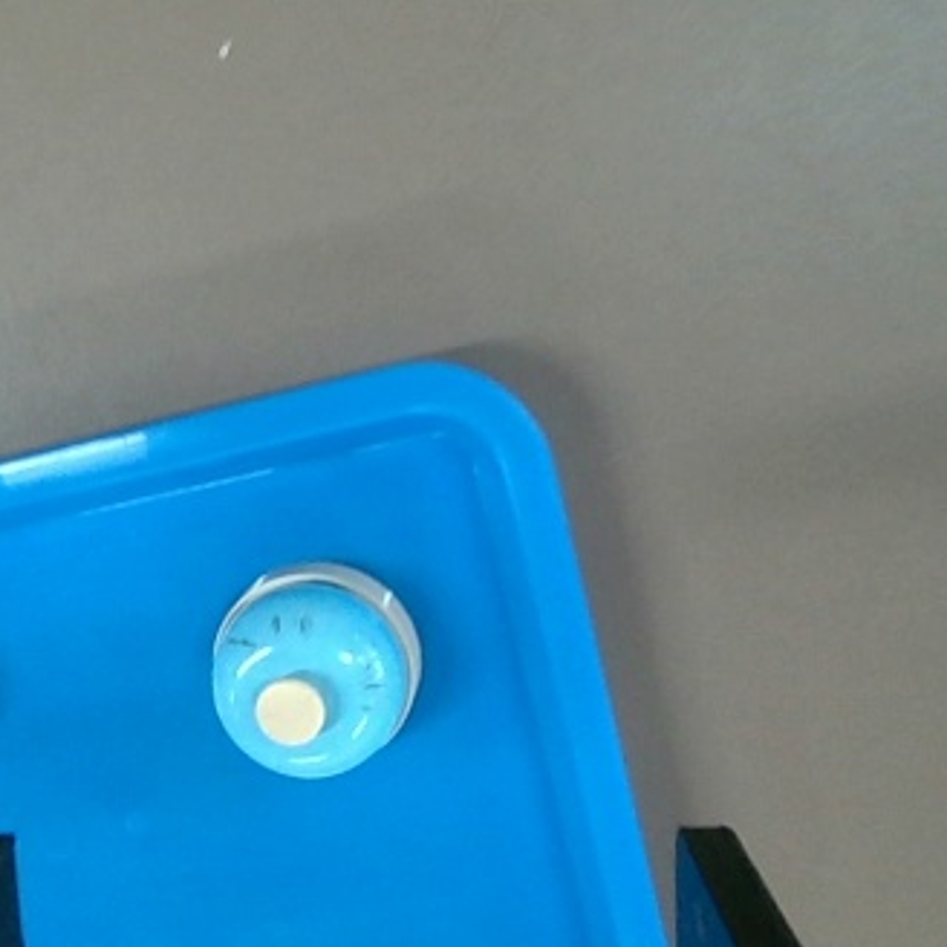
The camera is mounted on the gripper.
The distance separating the blue tray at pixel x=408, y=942 from the fingertips is 9.4 inches.
